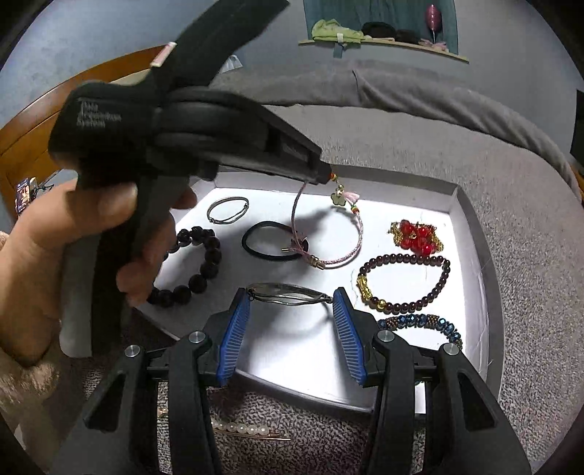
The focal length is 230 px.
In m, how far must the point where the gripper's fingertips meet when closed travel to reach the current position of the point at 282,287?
0.012

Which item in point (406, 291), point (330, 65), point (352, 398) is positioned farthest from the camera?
point (330, 65)

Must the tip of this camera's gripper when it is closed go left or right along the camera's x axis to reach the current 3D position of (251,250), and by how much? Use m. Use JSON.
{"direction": "left", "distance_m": 0.032}

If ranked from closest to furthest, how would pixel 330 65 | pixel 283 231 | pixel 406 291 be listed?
pixel 406 291 → pixel 283 231 → pixel 330 65

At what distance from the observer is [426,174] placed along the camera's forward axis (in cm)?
24.9

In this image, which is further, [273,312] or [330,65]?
[330,65]

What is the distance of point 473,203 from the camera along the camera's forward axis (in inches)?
7.59

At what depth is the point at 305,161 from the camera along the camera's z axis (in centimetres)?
9.6

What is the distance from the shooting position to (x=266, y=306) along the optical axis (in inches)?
5.79

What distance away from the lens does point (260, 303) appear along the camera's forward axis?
0.149 meters

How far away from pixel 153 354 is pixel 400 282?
0.152 metres

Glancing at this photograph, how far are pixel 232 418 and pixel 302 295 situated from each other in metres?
0.083

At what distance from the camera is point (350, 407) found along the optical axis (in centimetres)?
6.6

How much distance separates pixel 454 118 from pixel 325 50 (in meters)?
1.836

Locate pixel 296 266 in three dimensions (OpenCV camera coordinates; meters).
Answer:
(0.006, 0.020, 0.169)

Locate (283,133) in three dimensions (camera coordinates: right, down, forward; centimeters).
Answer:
(-0.2, -3.8, 7.5)

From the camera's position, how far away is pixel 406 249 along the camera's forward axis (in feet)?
0.535

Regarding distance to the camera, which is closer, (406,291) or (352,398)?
(352,398)

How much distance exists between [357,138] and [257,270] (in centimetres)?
30.5

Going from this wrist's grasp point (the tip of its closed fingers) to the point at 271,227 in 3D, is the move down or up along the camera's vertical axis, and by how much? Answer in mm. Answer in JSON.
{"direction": "up", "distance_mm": 48}

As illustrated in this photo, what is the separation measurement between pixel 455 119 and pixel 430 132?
17.7 centimetres

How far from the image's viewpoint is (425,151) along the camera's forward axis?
0.989 feet

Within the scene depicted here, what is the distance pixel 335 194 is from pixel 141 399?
20.1 cm

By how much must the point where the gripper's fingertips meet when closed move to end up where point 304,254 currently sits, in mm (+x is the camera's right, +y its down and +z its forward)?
(11, -25, 43)

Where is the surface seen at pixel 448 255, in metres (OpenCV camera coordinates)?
(0.130, 0.013, 0.151)

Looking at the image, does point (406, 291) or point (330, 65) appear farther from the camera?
point (330, 65)

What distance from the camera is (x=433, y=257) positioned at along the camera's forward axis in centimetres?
14.6
